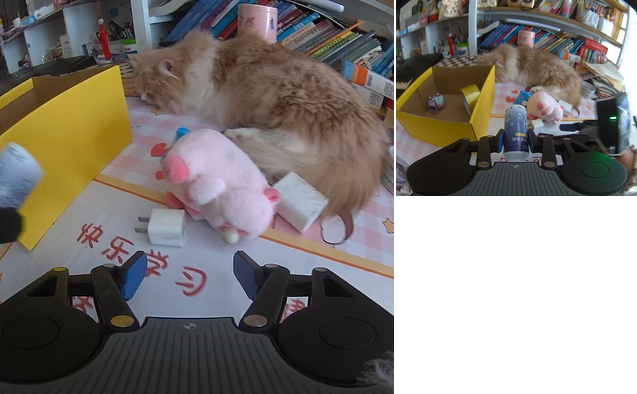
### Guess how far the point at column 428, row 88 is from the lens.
30 cm

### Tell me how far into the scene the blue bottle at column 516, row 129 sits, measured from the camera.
13 cm

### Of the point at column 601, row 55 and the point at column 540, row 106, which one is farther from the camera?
the point at column 601, row 55

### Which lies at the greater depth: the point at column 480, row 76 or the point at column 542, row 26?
the point at column 542, row 26

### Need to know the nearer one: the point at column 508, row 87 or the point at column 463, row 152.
the point at column 463, row 152

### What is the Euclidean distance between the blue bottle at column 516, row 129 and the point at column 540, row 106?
16 cm

